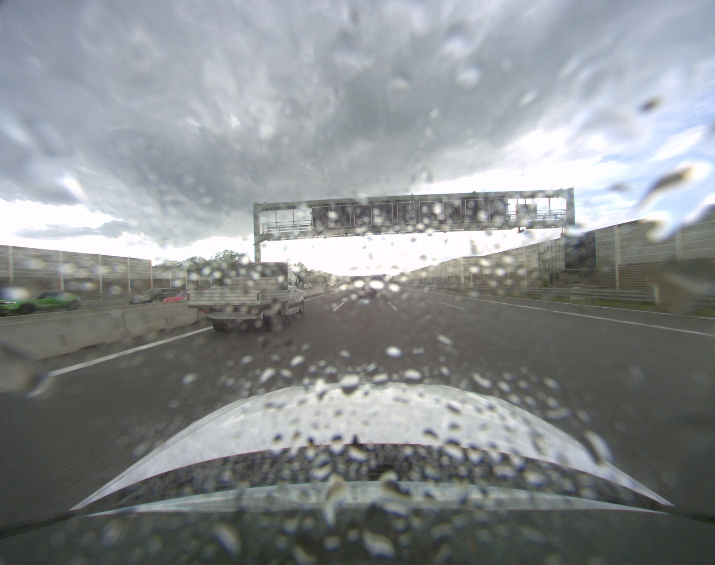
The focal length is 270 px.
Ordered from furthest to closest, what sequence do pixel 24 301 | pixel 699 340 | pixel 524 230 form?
pixel 524 230 > pixel 24 301 > pixel 699 340

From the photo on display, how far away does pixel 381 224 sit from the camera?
22.2m

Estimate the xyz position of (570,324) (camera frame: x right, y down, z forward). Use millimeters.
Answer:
(6953, 1444, 8964)

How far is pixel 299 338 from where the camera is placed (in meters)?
7.41

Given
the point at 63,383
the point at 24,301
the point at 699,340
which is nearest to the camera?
the point at 63,383

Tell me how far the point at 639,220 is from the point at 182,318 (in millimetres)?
27671

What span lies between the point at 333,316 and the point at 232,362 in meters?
6.81

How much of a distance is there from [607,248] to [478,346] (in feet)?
77.3

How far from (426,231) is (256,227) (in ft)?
48.1

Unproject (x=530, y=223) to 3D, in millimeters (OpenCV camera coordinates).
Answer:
(13766, -4679, 21977)

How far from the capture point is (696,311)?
1224 centimetres

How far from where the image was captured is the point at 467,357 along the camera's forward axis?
17.6 ft

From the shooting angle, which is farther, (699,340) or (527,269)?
(527,269)

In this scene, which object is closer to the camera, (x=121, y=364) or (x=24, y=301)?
(x=121, y=364)

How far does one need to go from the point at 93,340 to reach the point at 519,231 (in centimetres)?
2770

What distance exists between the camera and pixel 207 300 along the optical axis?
223 inches

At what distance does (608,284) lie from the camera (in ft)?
70.6

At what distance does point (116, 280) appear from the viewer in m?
36.4

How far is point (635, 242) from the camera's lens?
19.4 m

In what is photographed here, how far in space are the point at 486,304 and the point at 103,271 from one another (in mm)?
45427

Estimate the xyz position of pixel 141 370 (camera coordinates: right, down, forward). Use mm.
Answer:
(-3995, 1603, 4833)

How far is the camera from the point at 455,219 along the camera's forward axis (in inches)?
874

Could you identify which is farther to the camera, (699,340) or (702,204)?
(702,204)
